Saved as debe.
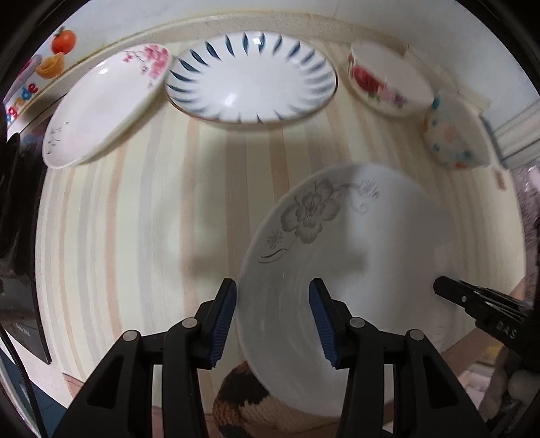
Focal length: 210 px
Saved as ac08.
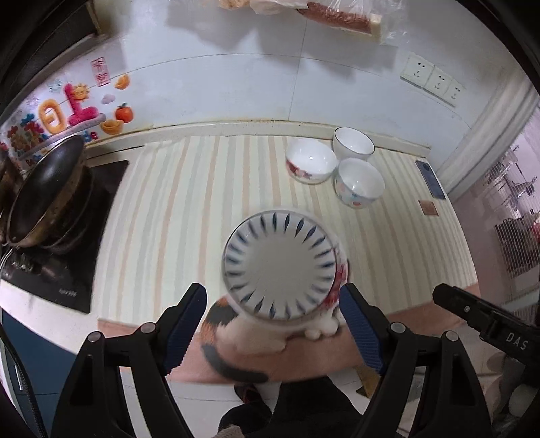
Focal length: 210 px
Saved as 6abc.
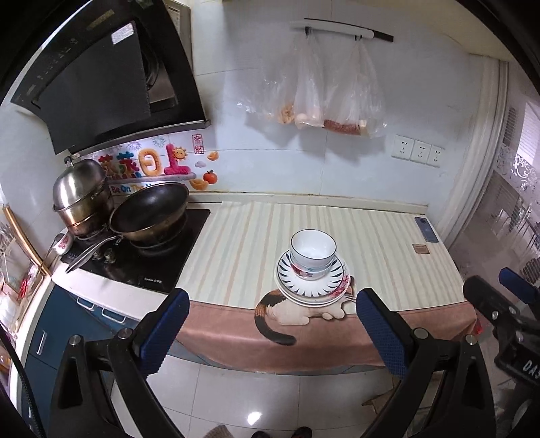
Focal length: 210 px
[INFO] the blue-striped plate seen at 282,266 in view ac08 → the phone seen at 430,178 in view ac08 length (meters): 0.581
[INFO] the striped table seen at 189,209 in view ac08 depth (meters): 0.395
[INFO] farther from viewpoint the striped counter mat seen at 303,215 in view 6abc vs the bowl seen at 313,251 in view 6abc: striped counter mat
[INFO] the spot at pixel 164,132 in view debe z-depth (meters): 0.184
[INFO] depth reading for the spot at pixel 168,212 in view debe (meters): 0.168
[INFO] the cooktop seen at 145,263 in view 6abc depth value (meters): 0.633
